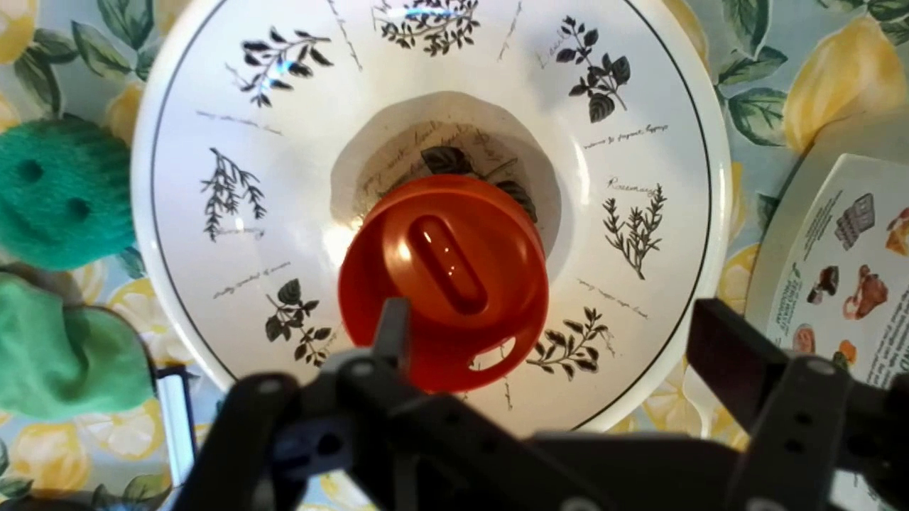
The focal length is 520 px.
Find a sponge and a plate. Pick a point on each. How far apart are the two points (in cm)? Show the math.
Sponge: pixel (64, 158), depth ≈ 32.1 cm
Plate: pixel (323, 100), depth ≈ 32.4 cm
Difference in the image plane ≈ 16.2 cm
Depth difference = 32.4 − 32.1 = 0.3 cm
Total distance = √(difference in the image plane² + depth difference²) = √(16.2² + 0.3²) = 16.2 cm
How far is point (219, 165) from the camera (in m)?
0.320
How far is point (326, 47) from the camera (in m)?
0.308
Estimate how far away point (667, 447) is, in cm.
9.3
